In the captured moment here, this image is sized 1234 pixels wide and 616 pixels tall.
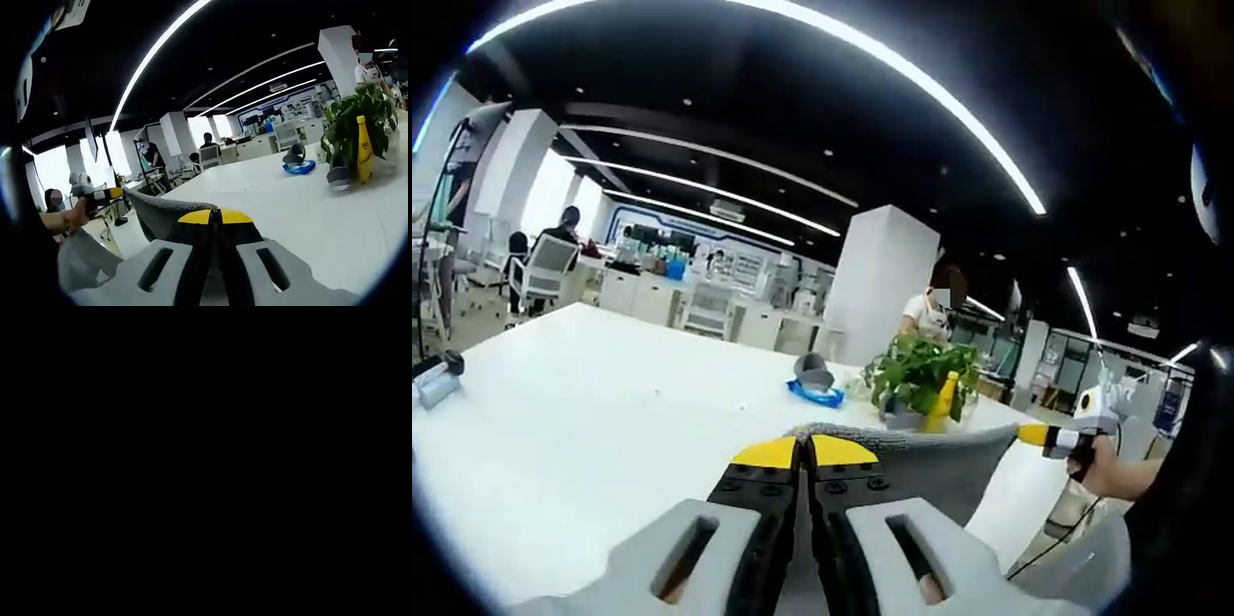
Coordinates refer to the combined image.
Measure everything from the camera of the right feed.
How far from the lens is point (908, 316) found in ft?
5.60

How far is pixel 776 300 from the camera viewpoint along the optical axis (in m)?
3.74

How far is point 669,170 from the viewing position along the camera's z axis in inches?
167.05

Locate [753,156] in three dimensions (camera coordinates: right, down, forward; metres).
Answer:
(-0.845, -2.226, 3.388)

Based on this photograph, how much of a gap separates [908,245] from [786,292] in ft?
6.10

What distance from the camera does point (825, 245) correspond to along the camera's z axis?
5.55 meters

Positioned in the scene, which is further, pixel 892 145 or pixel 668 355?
pixel 892 145

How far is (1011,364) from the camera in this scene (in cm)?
160.4

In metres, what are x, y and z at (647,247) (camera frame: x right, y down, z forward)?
(-3.345, -1.319, 4.658)

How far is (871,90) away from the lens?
167.8 cm

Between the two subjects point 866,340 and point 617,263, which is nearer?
point 617,263

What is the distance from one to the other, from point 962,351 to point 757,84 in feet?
8.92

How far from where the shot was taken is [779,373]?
37.81 inches

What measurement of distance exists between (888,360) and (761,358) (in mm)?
494

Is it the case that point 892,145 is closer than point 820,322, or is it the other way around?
point 892,145

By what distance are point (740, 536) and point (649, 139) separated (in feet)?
15.97

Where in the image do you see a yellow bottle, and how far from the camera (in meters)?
[946,396], 0.678 meters

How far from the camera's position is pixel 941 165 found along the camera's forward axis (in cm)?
235.1
